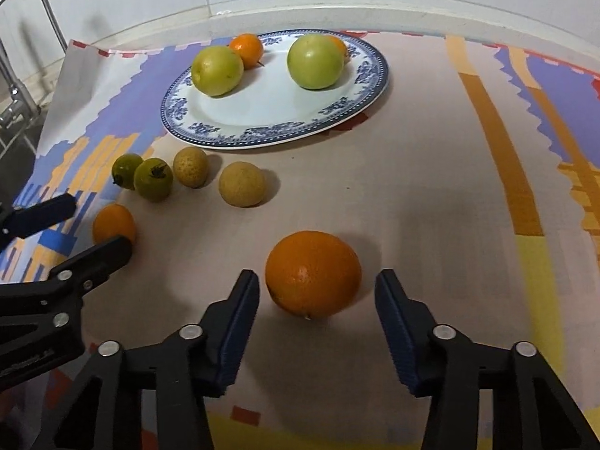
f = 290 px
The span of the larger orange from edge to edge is 4.0 cm.
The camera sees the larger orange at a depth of 10.5 cm.
